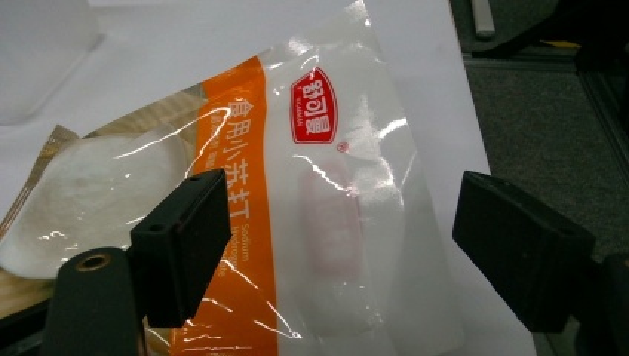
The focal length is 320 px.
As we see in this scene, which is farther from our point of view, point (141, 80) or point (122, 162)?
point (141, 80)

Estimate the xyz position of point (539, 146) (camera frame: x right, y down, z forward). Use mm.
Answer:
(722, -101, 1026)

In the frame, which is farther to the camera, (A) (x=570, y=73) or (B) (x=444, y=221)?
(A) (x=570, y=73)

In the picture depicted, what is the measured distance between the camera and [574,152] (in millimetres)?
1000

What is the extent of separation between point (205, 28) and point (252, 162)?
19.9 cm

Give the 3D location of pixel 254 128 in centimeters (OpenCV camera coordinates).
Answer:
(-2.8, -2.4, 15.4)

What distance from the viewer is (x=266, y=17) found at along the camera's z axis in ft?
0.93

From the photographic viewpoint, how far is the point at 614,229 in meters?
0.86

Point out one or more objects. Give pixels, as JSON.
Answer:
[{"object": "packet", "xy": [297, 184]}]

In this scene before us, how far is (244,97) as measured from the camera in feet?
0.56

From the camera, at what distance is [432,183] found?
16.9 centimetres

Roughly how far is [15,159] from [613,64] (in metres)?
1.51

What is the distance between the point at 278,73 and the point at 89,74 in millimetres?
193

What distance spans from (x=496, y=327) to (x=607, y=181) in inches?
44.41

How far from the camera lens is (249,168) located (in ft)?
0.47

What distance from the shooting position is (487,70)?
4.058 feet

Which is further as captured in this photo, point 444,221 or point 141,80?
point 141,80

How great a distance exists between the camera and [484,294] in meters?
0.14
